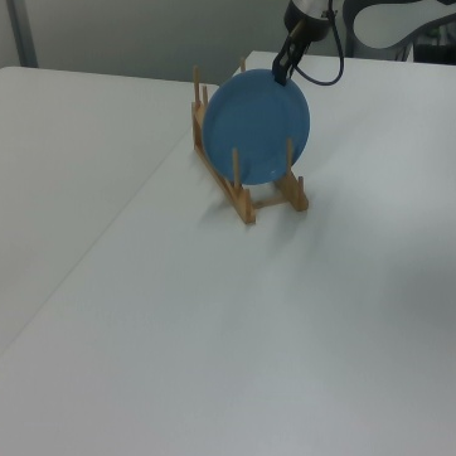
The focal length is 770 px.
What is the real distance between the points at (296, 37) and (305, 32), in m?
0.019
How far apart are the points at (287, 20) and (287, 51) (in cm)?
4.7
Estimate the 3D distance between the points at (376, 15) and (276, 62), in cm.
24.3
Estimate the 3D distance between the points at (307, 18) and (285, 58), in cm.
7.6
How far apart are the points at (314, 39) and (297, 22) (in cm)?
4.0
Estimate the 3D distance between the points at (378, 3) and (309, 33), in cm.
19.9
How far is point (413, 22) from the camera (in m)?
0.968
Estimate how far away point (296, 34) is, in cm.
116.2
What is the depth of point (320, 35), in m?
1.162
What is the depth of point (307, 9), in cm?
110.8
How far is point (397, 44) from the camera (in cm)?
100.4
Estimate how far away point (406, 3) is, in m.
0.954
